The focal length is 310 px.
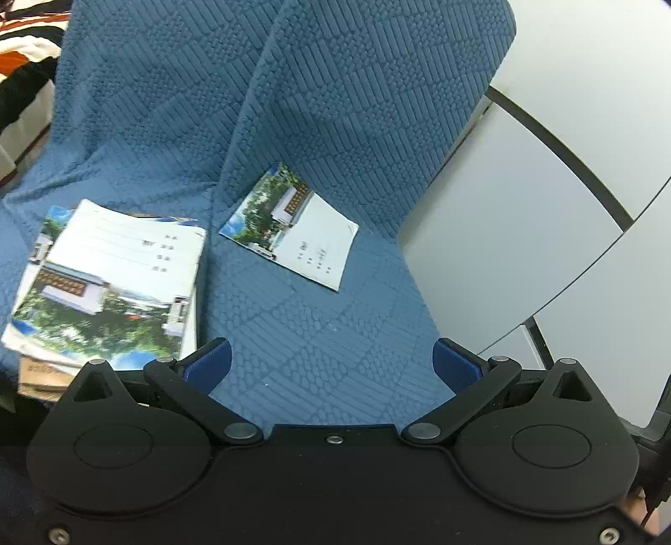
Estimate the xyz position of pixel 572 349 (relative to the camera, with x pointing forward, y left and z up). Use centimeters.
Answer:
(37.7, -38.4, -13.4)

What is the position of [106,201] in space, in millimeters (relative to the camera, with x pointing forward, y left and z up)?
(375, 345, 99)

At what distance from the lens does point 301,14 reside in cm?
33.5

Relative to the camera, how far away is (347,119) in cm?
44.9

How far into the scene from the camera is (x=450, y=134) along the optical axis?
0.485m

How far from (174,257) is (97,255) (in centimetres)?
9.7

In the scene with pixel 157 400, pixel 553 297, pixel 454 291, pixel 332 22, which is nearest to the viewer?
pixel 157 400

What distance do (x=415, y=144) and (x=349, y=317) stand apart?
313 millimetres

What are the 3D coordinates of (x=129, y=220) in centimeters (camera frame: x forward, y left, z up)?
(32.9, 25.6, 5.7)

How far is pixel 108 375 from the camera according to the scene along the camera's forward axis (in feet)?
0.233

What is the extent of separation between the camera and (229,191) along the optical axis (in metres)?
0.481

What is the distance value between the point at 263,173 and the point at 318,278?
20.3cm

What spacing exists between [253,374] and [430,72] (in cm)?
49.5

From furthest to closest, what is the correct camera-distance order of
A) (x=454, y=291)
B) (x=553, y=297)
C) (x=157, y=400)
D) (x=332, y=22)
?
(x=454, y=291)
(x=553, y=297)
(x=332, y=22)
(x=157, y=400)

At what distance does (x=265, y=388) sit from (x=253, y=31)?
489mm

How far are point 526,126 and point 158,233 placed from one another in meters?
0.615

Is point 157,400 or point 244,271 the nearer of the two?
point 157,400

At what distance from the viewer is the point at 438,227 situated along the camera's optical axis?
2.154ft

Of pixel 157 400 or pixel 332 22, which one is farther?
pixel 332 22

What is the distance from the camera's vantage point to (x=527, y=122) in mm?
444

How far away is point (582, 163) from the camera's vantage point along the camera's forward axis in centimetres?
35.8

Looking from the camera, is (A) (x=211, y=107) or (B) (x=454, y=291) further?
(B) (x=454, y=291)

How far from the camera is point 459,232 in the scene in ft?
1.983
